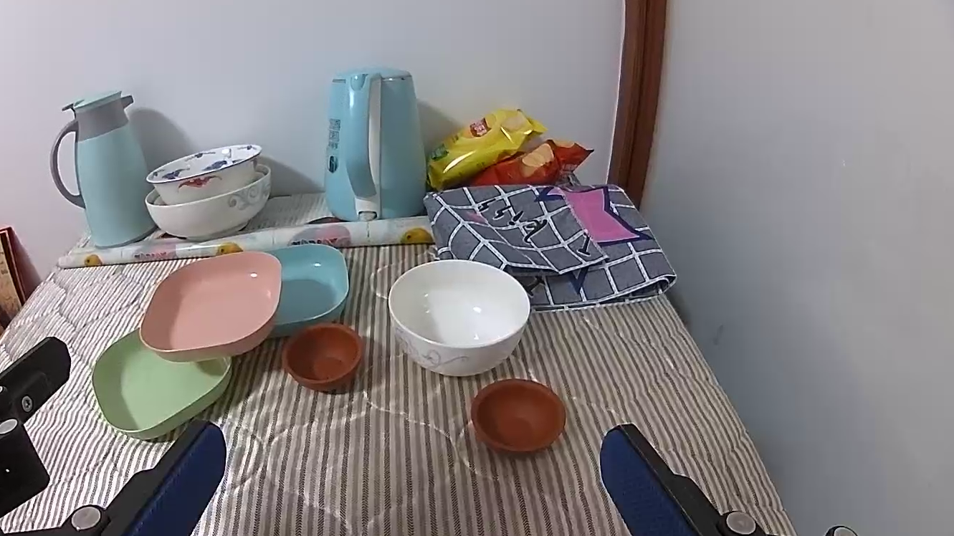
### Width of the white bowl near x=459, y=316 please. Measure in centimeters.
11.8 centimeters

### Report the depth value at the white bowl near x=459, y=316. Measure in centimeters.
42.3 centimeters

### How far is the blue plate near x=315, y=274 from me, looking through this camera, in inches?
20.1 inches

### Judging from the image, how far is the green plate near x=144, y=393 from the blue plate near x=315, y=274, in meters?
0.239 meters

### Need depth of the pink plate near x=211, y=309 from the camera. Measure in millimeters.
418 millimeters

